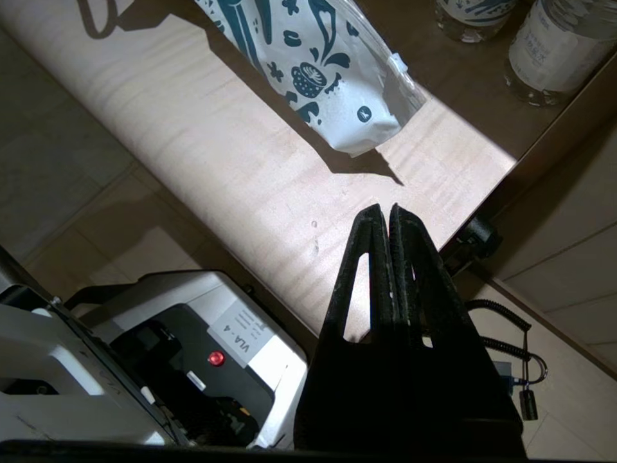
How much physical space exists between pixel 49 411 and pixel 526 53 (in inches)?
16.73

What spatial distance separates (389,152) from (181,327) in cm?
63.2

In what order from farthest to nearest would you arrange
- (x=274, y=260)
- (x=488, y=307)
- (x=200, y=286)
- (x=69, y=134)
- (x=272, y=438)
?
1. (x=69, y=134)
2. (x=488, y=307)
3. (x=200, y=286)
4. (x=272, y=438)
5. (x=274, y=260)

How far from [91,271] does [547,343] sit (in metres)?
1.22

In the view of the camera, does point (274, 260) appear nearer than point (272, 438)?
Yes

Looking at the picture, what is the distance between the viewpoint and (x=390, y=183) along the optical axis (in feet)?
1.07

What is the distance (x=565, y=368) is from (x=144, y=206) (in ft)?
3.97

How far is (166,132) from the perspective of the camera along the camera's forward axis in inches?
13.84

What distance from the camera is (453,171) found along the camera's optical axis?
328mm

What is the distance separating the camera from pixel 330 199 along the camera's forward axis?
324 millimetres

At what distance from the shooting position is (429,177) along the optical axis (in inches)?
12.84

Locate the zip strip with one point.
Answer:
(397, 65)

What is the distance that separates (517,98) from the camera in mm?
348

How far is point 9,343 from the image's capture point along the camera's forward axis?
337 mm

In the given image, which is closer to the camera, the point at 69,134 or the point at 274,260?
the point at 274,260

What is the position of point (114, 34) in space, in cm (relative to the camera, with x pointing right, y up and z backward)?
(-17.0, 17.4, -38.3)

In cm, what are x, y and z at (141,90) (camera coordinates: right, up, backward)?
(-13.9, 11.9, -36.4)

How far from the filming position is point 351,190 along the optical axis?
325mm
